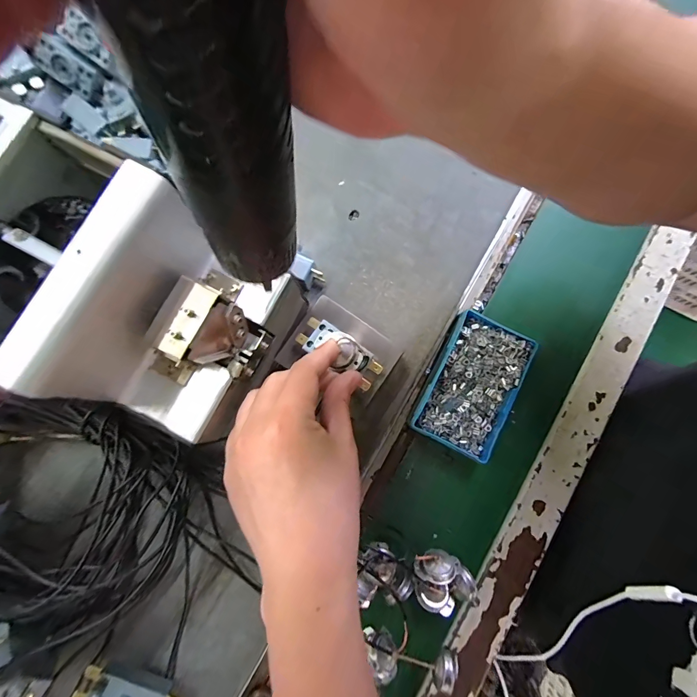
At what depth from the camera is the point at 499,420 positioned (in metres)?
0.308

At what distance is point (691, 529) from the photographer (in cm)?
26.0

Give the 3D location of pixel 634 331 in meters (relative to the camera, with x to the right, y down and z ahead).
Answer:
(0.260, -0.015, 0.330)

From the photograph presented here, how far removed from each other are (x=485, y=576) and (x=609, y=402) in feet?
0.604

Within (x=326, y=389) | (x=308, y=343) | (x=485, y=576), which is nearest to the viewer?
(x=326, y=389)

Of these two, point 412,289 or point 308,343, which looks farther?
point 412,289

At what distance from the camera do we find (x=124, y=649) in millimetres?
269

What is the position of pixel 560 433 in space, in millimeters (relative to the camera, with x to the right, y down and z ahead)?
(187, 75, 319)

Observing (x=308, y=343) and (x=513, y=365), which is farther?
(x=513, y=365)

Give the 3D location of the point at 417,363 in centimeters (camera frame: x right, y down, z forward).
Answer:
(5.9, 1.2, 30.8)

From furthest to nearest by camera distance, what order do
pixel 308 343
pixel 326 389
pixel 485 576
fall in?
pixel 485 576
pixel 308 343
pixel 326 389

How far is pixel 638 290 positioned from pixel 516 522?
239mm

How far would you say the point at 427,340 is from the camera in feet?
1.010

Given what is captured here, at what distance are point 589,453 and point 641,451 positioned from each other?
0.036m

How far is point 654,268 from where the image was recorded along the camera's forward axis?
34.0cm

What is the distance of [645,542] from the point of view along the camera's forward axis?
27.0 centimetres

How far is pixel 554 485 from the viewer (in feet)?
1.029

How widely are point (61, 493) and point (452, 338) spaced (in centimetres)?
35.3

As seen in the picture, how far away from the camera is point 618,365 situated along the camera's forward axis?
326 mm

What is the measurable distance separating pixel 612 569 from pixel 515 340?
189 mm

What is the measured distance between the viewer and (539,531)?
307 millimetres

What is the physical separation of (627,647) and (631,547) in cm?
7.4

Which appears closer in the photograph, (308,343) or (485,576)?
(308,343)
